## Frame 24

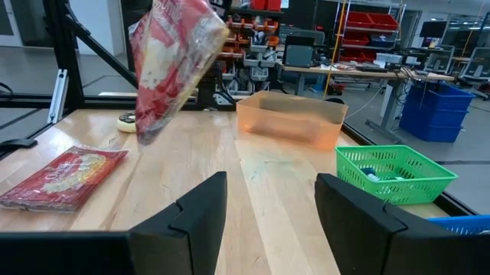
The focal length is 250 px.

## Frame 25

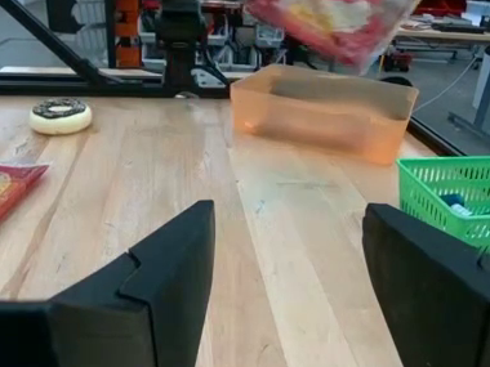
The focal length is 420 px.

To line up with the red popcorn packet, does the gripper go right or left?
right
